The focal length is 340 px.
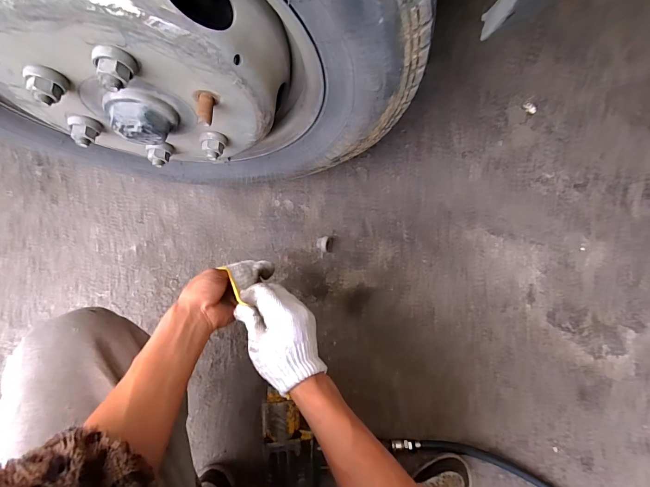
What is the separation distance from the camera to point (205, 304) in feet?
1.39

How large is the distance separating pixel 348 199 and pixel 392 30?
1.472 feet

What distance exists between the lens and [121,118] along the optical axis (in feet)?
1.11

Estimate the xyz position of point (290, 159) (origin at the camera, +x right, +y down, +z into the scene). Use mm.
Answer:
(-54, -132, 536)

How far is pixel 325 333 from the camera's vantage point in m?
0.66

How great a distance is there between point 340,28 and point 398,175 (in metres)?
0.48

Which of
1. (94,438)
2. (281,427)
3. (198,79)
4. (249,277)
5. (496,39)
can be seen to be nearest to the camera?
(94,438)

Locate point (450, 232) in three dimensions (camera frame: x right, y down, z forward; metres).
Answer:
(0.263, -0.024, 0.712)

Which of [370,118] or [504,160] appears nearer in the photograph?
[370,118]

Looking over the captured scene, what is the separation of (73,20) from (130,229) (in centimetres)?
51.7

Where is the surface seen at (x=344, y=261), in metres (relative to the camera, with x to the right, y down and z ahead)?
(0.040, 0.036, 0.691)

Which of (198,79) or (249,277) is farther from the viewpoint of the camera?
(249,277)

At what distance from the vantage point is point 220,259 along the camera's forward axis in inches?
26.90

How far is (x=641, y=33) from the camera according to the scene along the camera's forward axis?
0.82 metres

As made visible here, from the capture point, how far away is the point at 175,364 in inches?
14.10

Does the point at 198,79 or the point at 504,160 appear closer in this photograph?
the point at 198,79

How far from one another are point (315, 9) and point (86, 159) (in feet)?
1.53

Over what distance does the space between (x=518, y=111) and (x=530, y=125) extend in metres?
0.04

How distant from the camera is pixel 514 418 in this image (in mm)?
638

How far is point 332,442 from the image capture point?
343 millimetres

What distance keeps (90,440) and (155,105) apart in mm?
301

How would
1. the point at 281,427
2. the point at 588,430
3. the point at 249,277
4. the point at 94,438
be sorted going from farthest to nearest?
the point at 588,430
the point at 281,427
the point at 249,277
the point at 94,438

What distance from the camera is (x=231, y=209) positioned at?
0.70 meters
